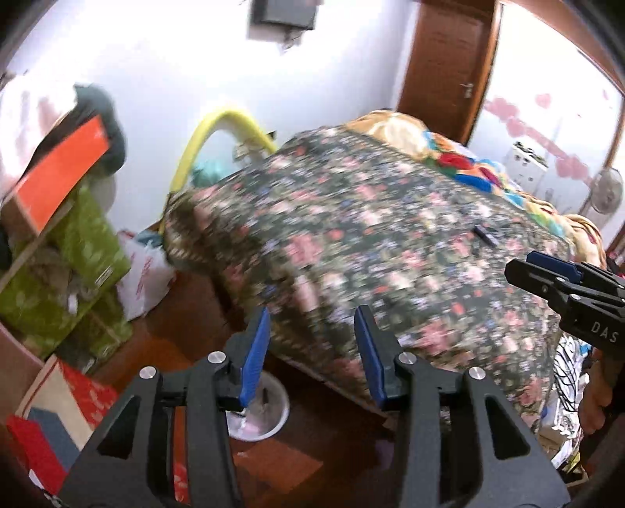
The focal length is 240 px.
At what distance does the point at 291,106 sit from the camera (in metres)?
1.305

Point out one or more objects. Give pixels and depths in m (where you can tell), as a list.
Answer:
- pale liner (260, 414): 0.564 m
- dark floral cover (391, 235): 0.484 m
- white plastic bag (145, 274): 0.696 m
- brown door (445, 67): 1.764 m
- orange-lidded box (65, 172)

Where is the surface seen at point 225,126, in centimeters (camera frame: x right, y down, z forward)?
(-42.4, -61.4, 99.9)

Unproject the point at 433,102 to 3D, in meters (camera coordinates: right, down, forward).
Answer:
(1.399, -1.742, 2.140)

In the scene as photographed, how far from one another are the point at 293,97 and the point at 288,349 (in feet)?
4.650

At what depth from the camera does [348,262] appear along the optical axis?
0.407 meters

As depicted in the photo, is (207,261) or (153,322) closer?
(207,261)

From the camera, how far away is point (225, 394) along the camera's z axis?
0.218 ft

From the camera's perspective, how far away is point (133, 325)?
69.6 cm

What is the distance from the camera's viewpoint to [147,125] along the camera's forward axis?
0.682m

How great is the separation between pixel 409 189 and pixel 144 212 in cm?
106.5

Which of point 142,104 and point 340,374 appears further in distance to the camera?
point 142,104

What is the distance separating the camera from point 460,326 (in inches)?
13.35

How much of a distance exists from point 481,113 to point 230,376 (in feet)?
7.954

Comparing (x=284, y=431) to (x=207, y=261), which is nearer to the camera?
(x=207, y=261)

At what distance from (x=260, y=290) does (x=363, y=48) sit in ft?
6.927

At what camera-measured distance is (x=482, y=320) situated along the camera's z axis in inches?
13.70

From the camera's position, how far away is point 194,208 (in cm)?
45.7
